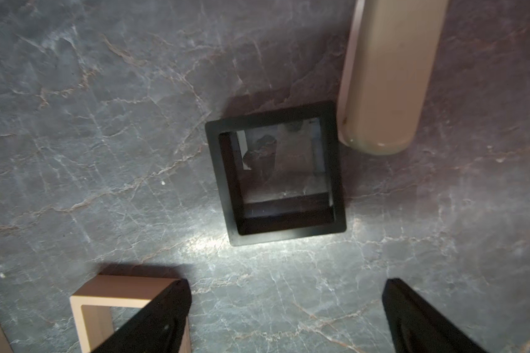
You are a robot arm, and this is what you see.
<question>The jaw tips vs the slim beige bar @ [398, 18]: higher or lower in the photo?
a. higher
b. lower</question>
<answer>b.</answer>
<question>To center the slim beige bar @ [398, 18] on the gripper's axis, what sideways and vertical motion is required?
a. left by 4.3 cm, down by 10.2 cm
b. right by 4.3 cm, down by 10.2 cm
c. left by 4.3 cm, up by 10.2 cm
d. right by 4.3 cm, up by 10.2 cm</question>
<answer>d.</answer>
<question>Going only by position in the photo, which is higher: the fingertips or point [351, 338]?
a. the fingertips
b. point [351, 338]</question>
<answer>a.</answer>
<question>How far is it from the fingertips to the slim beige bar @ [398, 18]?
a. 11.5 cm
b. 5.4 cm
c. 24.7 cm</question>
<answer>a.</answer>
